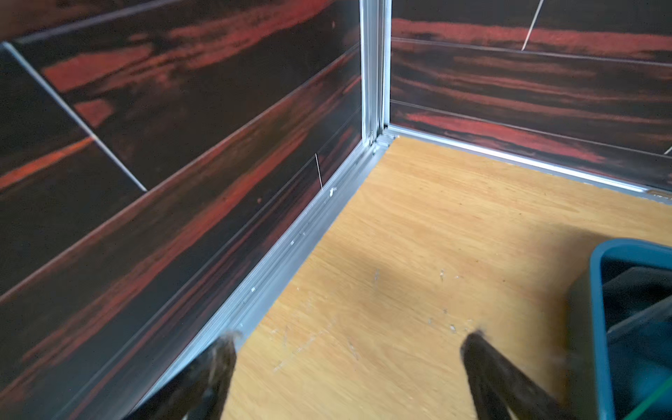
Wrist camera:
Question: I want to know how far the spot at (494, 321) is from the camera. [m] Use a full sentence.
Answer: The camera is separated from the spot at (494, 321) by 0.267m.

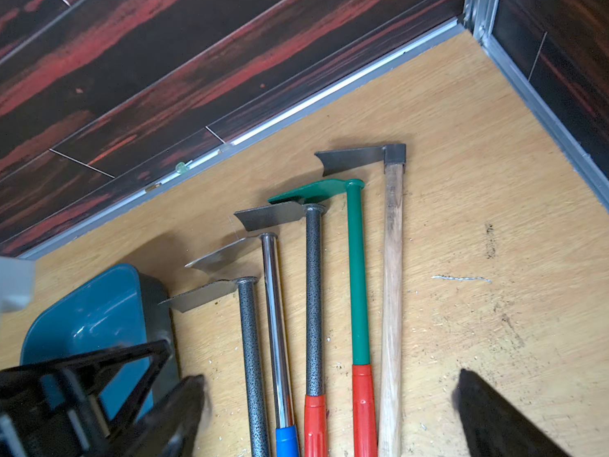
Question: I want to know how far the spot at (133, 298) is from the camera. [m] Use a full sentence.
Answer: The camera is separated from the spot at (133, 298) by 0.517m.

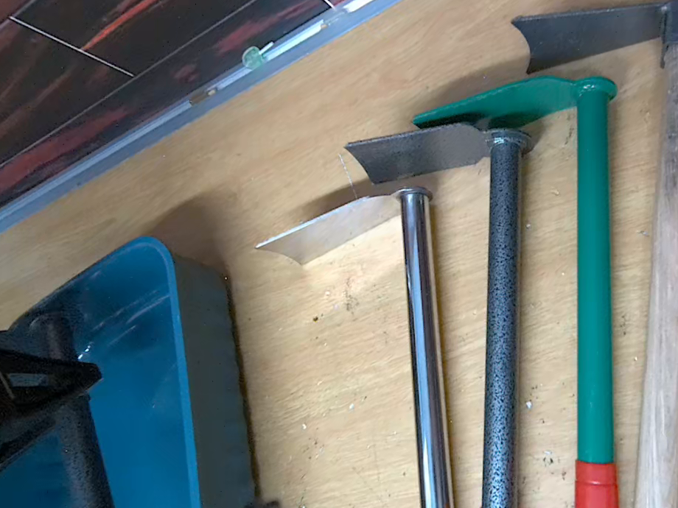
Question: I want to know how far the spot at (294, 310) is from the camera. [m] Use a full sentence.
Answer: The camera is separated from the spot at (294, 310) by 0.454m.

